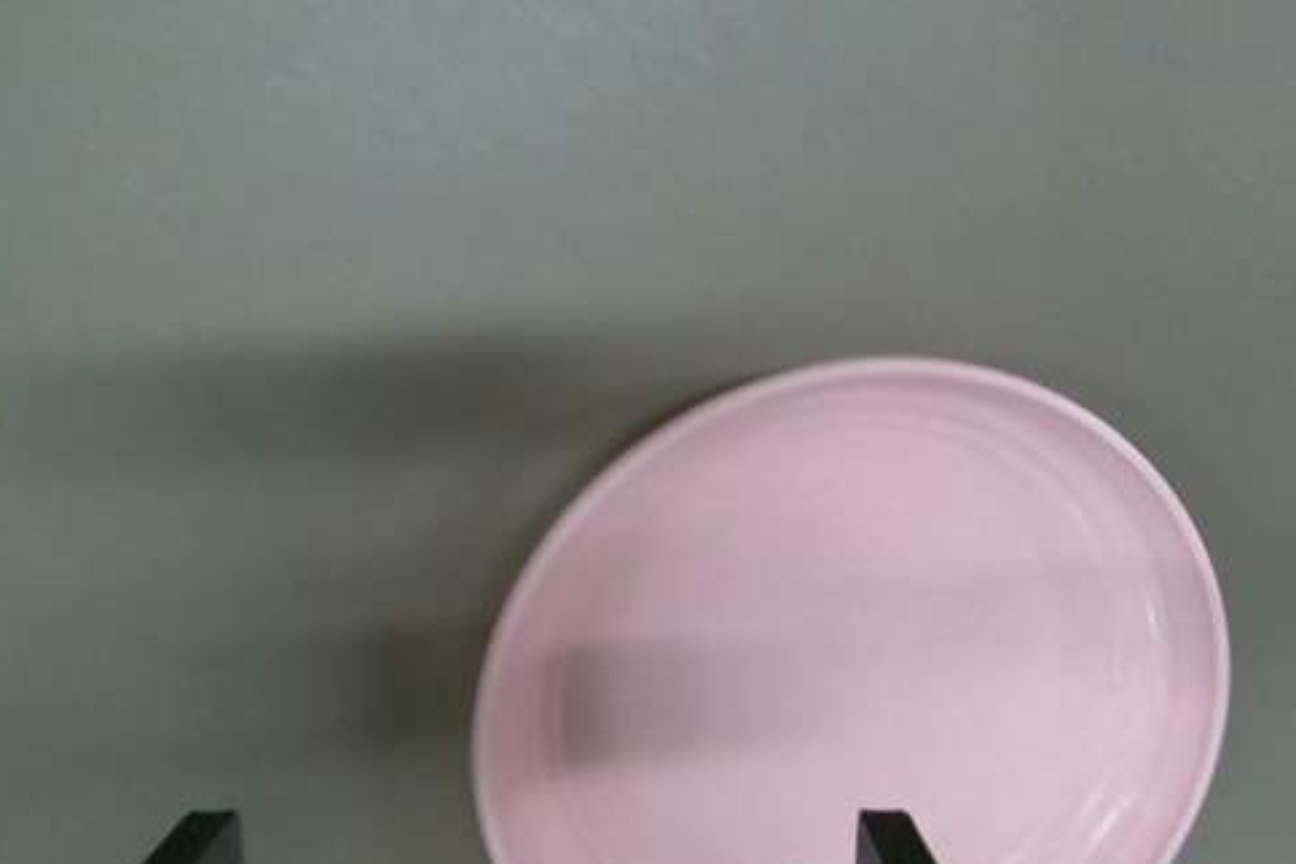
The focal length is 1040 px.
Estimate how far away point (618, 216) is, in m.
0.252
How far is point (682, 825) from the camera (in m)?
0.291
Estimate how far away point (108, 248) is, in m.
0.240
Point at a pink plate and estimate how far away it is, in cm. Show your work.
Position in the image: (851, 669)
Opposite edges: (492, 859), (1199, 541)
Span in pixels = √((1199 − 492)² + (859 − 541)²) = 775 px
Physical span ≈ 19.9 cm
Depth = focal length × physical span ÷ span in pixels = 1040 × 19.9 ÷ 775 = 26.7 cm
